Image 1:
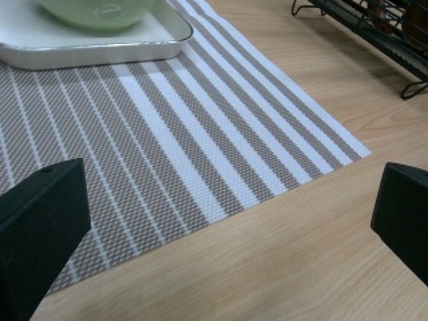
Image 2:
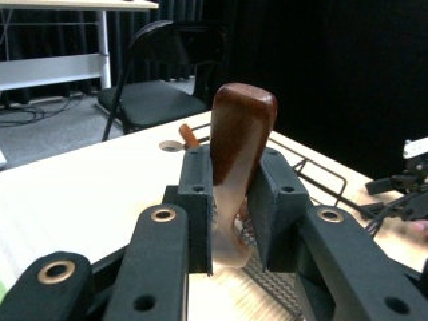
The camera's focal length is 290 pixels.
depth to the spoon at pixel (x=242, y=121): 84 mm
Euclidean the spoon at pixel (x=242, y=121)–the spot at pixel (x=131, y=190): 401 mm
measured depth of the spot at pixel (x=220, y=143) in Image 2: 92 mm
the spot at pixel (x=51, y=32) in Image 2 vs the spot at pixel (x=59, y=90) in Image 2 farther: the spot at pixel (x=59, y=90) in Image 2
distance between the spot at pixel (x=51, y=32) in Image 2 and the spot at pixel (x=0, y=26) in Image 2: 267 mm
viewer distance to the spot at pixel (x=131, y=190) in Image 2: 456 mm
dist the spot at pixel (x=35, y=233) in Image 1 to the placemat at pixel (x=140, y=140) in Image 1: 110 mm
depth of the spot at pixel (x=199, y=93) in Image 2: 1310 mm
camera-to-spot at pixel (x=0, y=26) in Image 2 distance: 1606 mm
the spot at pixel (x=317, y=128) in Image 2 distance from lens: 1349 mm
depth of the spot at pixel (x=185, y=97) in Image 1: 207 mm
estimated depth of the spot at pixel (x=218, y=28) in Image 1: 301 mm
